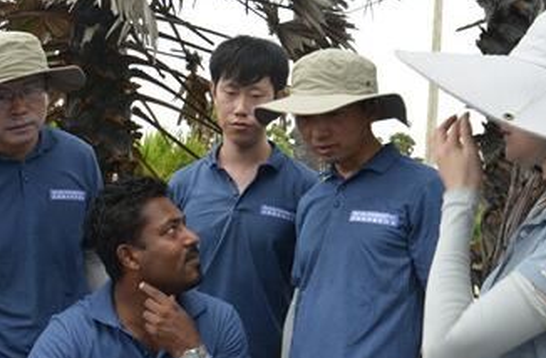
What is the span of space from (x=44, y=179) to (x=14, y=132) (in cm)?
16

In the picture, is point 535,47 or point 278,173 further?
point 278,173

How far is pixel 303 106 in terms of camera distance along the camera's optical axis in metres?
2.27

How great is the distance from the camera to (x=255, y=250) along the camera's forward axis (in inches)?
101

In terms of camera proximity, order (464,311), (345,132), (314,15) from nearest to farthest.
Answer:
(464,311) < (345,132) < (314,15)

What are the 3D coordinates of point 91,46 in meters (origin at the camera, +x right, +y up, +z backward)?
(-1.00, 0.73, -4.80)

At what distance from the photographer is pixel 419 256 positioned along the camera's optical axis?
86.4 inches

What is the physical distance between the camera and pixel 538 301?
1.39m

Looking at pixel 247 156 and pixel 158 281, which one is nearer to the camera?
pixel 158 281

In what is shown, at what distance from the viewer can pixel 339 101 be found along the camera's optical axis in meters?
2.26

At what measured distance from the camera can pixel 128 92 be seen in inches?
196

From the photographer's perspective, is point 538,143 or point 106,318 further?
point 106,318

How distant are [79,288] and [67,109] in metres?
2.46

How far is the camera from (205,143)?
241 inches

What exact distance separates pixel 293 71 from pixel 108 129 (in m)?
2.65

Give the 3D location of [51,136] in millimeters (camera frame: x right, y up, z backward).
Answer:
(-678, 132, -2658)

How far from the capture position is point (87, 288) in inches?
103

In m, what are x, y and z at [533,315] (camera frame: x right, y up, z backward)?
(0.40, -0.21, -1.40)

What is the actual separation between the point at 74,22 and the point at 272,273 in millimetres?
2678

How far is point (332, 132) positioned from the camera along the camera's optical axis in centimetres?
232

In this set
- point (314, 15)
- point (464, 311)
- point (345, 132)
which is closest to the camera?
point (464, 311)

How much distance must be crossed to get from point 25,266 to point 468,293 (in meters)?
1.40

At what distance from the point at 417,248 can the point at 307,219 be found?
0.32 m
